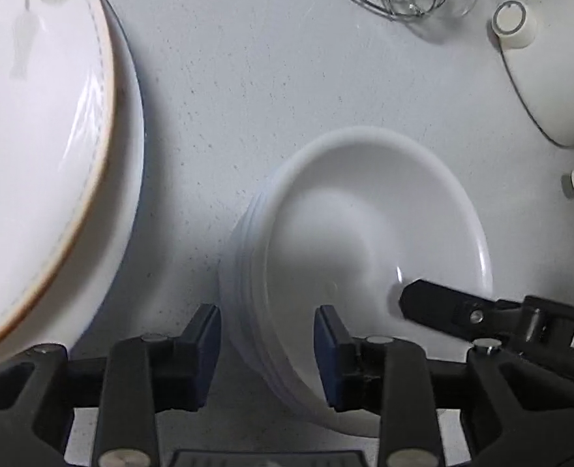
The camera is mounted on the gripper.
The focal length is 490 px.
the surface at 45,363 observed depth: 8.7 centimeters
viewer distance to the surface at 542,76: 36.0 centimeters
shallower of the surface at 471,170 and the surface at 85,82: the surface at 85,82
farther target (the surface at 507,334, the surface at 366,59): the surface at 366,59
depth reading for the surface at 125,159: 15.2 centimeters
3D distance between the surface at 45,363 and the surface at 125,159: 8.2 centimeters
